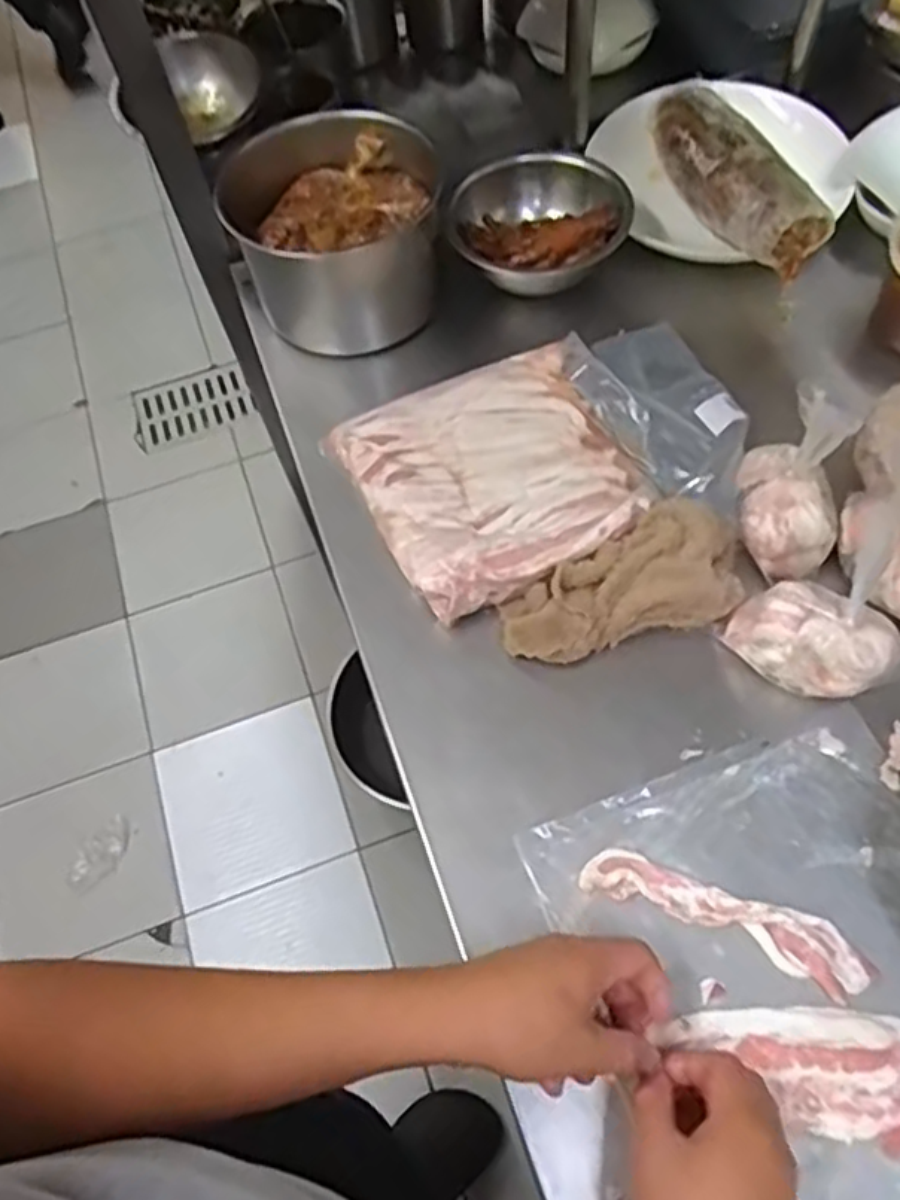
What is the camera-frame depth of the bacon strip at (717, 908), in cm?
53.3
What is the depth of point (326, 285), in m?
0.755
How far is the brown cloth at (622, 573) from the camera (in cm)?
62.9
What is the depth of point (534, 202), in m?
0.786
